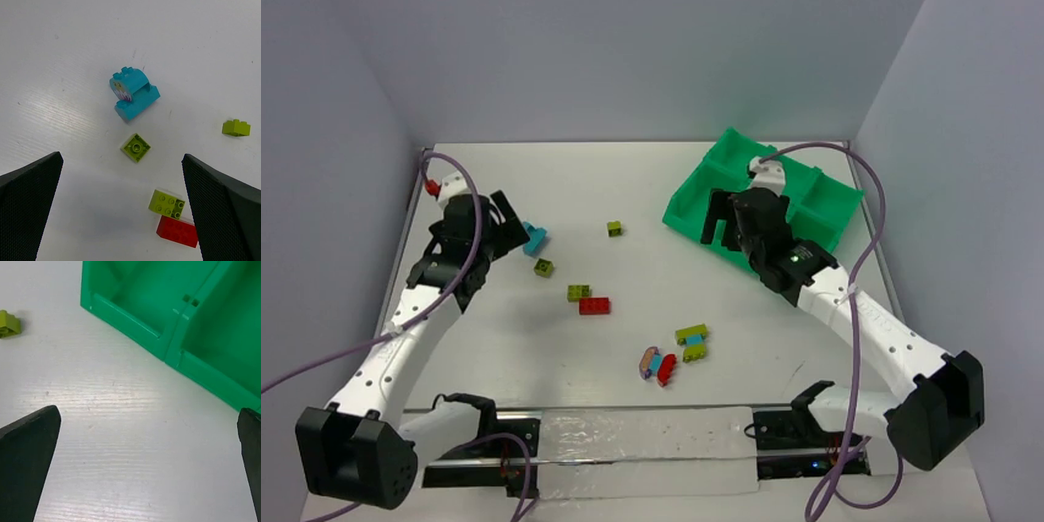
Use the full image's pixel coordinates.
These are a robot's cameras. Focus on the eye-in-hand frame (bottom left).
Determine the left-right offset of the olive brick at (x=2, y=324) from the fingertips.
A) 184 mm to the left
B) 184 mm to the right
A) 184 mm to the left
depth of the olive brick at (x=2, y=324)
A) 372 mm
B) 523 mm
A) 372 mm
